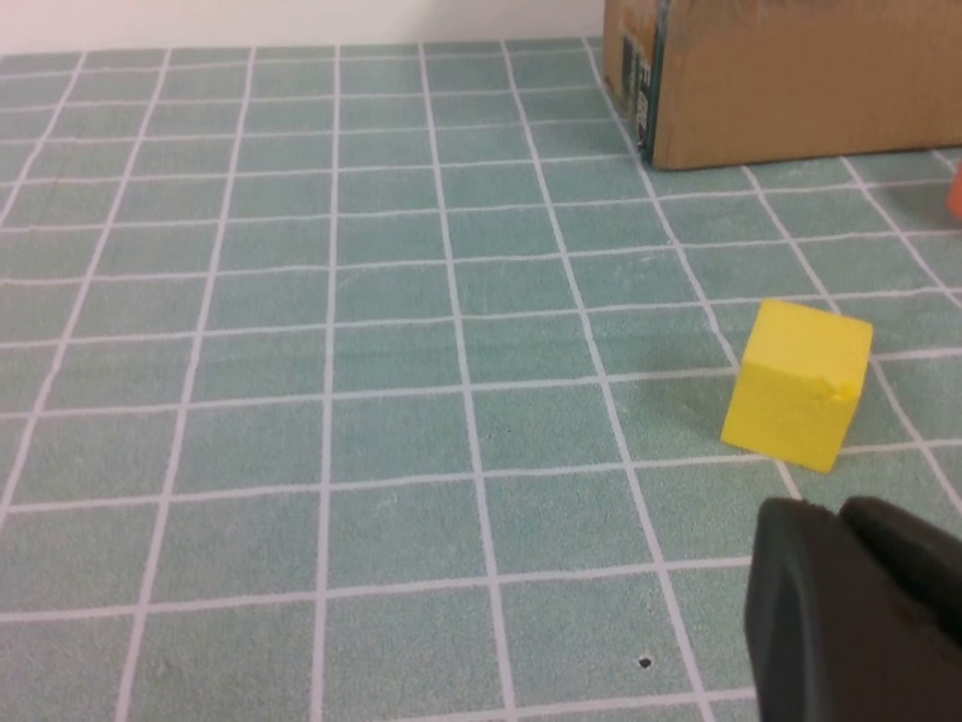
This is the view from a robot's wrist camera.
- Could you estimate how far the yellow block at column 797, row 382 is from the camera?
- 10.8 inches
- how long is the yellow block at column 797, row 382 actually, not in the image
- 1.9 inches
